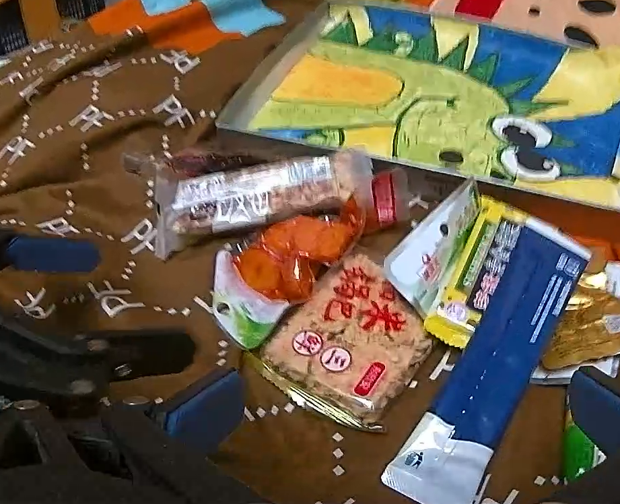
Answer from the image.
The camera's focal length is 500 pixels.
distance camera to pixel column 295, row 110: 450 mm
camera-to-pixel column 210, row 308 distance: 297 mm
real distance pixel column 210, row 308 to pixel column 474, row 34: 402 mm
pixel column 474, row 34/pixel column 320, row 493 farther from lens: Pixel column 474, row 34
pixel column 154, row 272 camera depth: 325 mm
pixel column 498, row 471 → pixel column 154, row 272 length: 239 mm
